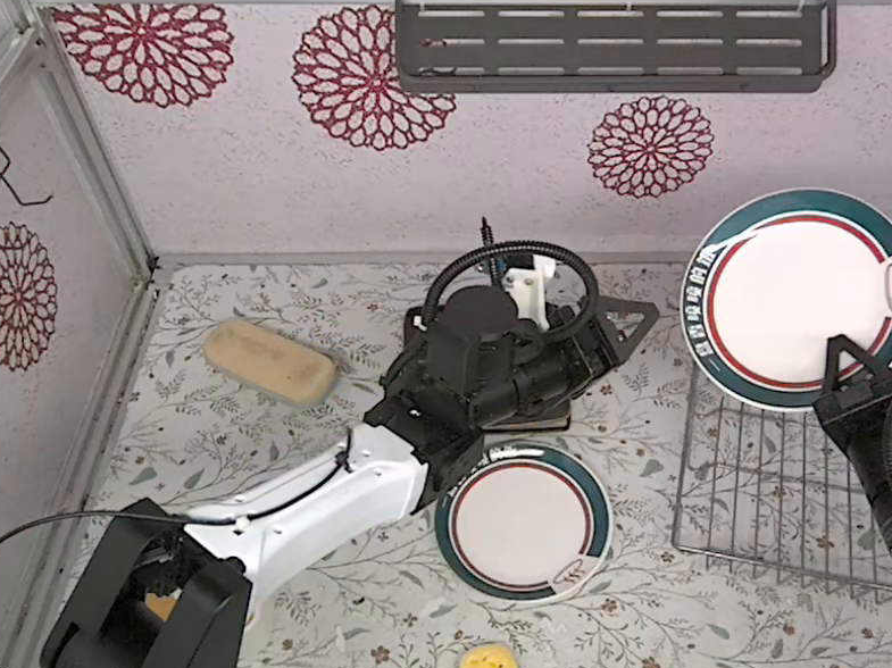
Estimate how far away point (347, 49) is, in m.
1.017
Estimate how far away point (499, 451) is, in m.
1.004
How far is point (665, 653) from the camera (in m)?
0.879
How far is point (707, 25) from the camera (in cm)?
96.7
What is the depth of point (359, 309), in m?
1.179
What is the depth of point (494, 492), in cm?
99.4
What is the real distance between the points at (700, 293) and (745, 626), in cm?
37.2
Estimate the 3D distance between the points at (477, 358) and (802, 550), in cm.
51.4
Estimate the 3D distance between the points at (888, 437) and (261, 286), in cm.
89.1
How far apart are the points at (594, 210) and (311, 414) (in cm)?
49.4
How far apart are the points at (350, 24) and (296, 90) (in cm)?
11.6
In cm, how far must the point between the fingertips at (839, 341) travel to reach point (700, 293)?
12.8
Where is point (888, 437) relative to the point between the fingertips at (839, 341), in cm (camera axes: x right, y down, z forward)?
-3.6, 6.3, -17.4
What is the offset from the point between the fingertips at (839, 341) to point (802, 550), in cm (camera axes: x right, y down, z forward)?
4.1, 23.3, 20.7
